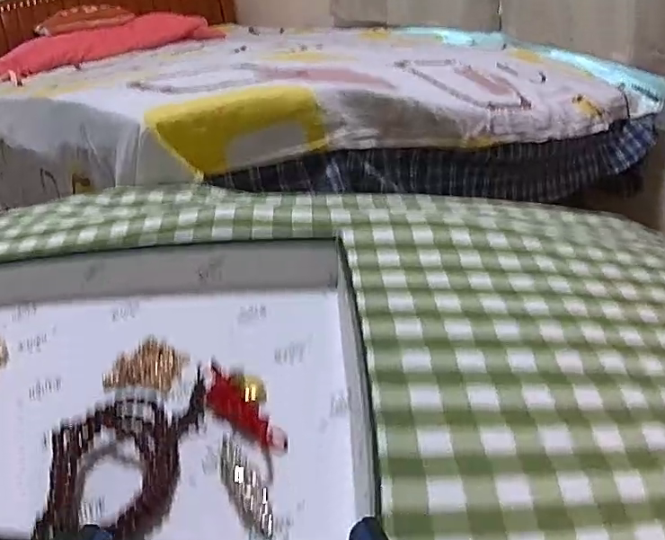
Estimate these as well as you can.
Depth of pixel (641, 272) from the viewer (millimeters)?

About 387 millimeters from the camera.

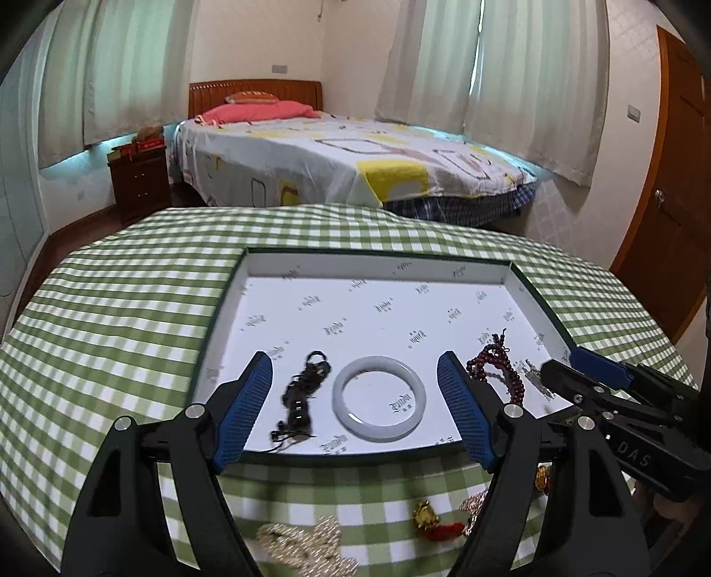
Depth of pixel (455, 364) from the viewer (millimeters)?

About 101 millimeters from the camera.

